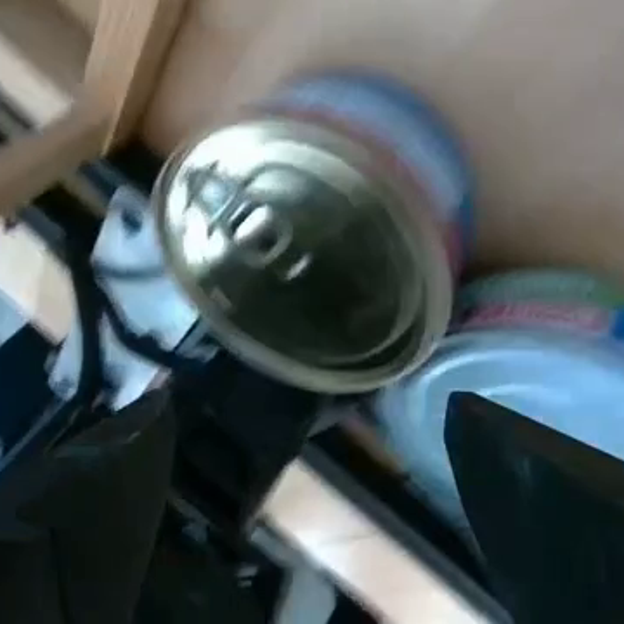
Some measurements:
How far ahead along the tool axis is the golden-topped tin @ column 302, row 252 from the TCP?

40 millimeters.

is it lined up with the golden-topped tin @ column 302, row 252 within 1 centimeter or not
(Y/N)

N.

